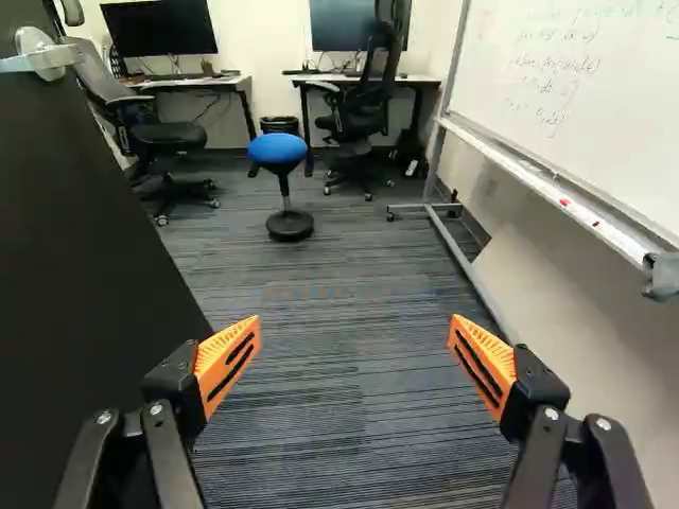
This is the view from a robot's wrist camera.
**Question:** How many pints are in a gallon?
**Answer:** Eight pints

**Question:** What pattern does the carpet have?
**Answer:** The carpet has thin dark and grey stripes.

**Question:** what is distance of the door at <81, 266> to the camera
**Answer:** 17.5 inches

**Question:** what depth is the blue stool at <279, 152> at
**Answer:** 50.9 inches

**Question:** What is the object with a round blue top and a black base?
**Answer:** A stool

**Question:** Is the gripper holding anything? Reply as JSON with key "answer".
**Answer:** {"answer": "no"}

